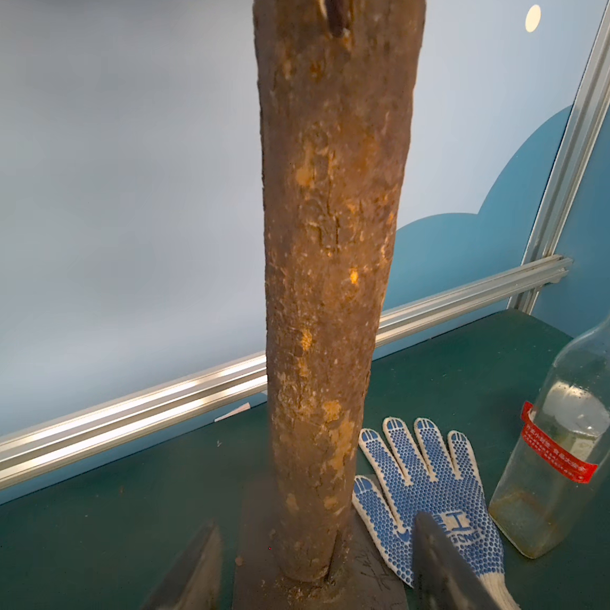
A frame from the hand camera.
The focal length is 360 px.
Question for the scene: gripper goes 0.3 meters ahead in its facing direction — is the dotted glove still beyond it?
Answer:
No
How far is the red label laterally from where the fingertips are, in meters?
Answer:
Close to 0.187 meters right.
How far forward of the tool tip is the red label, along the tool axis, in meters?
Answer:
About 0.117 meters along the axis.
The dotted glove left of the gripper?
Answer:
No
